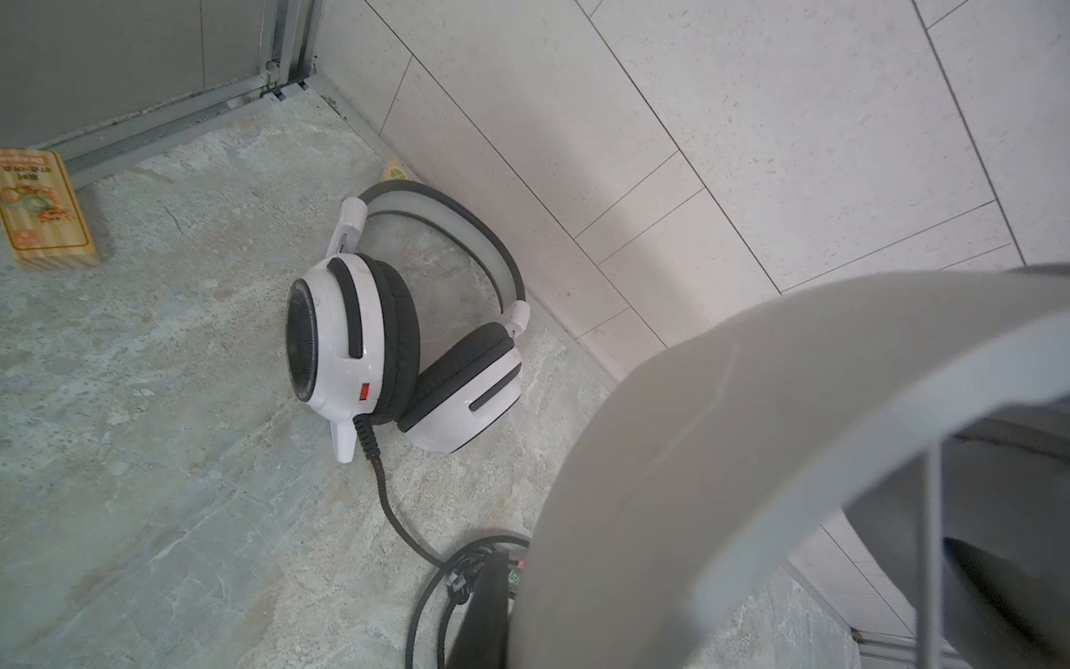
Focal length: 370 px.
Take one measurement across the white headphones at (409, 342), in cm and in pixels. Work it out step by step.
Real size: about 21.1 cm
Endpoints: (394, 180), (419, 446)
Size in the image = sqrt((419 - 394)^2 + (446 - 180)^2) = 267 px
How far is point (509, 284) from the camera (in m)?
0.37
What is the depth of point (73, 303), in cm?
20.5
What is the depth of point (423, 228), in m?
0.37
